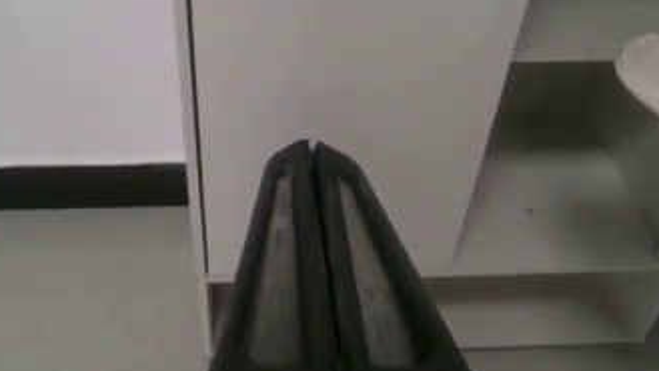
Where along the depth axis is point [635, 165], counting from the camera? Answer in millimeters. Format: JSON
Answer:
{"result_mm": 644}
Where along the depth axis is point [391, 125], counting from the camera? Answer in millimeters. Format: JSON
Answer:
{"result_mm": 469}
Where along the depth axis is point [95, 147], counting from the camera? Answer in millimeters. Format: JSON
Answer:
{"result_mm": 697}
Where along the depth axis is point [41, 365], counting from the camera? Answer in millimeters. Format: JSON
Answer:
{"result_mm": 606}
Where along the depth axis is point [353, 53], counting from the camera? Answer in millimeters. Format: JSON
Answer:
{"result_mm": 427}
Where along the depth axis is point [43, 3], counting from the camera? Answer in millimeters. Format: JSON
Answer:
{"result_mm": 596}
